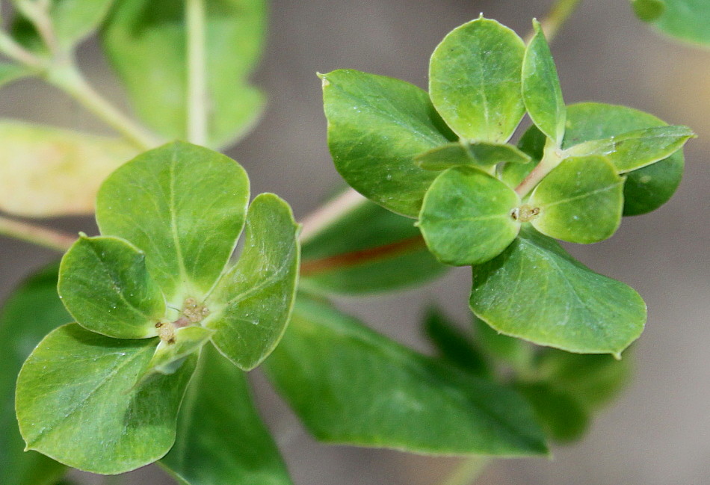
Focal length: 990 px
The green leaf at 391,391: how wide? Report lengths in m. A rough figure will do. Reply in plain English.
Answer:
Close to 0.01 m.
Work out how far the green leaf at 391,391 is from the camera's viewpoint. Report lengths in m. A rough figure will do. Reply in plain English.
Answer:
Estimated at 0.10 m.
